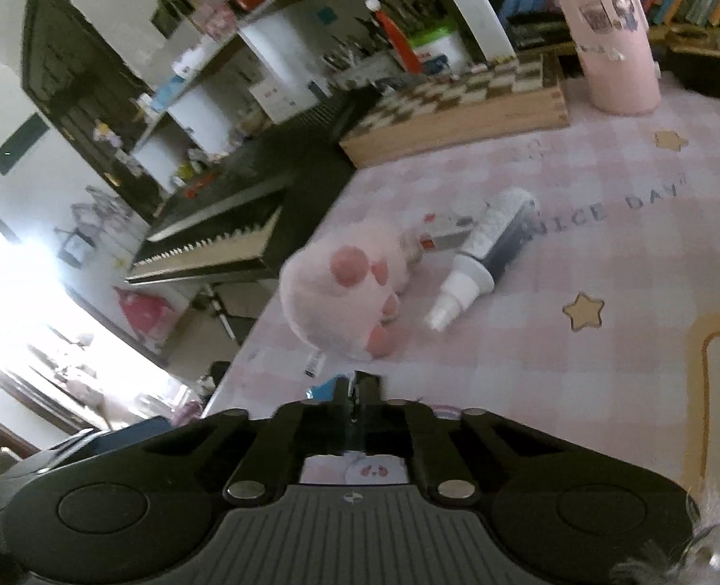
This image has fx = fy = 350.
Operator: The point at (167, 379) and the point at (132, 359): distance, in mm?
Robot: roughly 454 mm
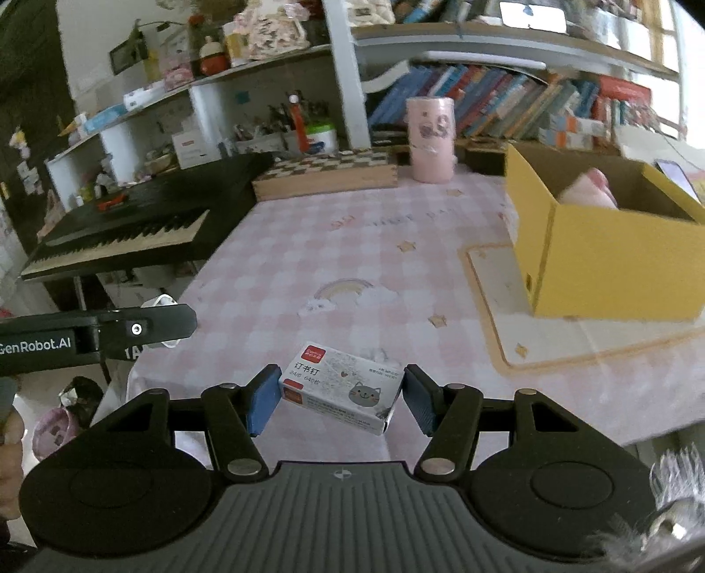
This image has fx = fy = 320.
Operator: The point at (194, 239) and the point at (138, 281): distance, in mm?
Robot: roughly 782 mm
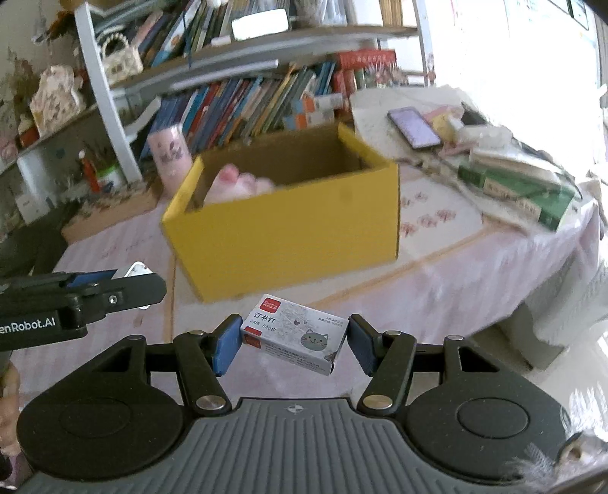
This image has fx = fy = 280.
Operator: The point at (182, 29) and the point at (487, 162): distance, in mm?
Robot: roughly 795 mm
